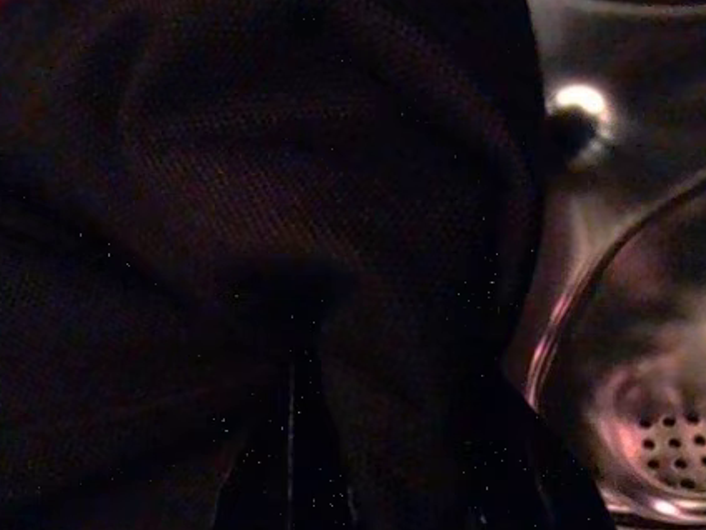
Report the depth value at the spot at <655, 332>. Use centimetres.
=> about 37.1 cm
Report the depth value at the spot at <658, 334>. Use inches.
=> about 14.6 in
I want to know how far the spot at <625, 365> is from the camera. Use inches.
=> about 15.0 in
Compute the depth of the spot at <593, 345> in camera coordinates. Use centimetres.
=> about 37.9 cm
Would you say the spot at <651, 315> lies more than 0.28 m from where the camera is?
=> yes
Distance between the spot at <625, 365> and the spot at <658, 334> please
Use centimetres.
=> about 2.6 cm
